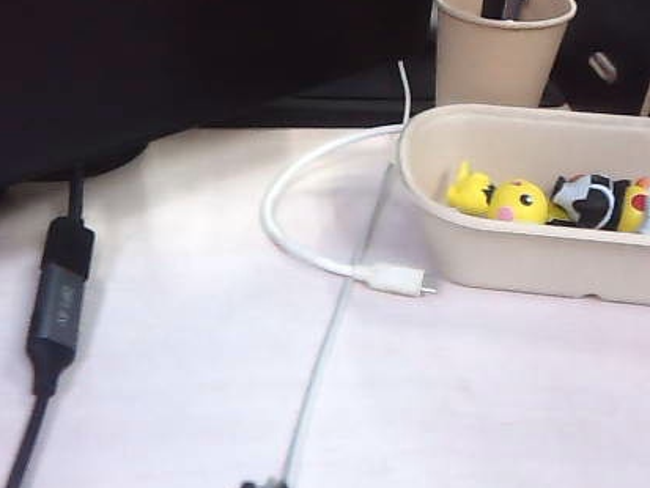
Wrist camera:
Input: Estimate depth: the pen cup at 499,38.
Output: In camera coordinates, the pen cup at 499,38 has a depth of 36.1 cm.
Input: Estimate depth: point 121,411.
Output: In camera coordinates, point 121,411 has a depth of 27.2 cm.
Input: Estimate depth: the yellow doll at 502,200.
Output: In camera coordinates, the yellow doll at 502,200 has a depth of 34.2 cm.
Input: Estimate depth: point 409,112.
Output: In camera coordinates, point 409,112 has a depth of 46.1 cm.
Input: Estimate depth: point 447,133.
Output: In camera coordinates, point 447,133 has a depth of 37.0 cm.
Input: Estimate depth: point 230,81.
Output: In camera coordinates, point 230,81 has a depth of 35.3 cm.
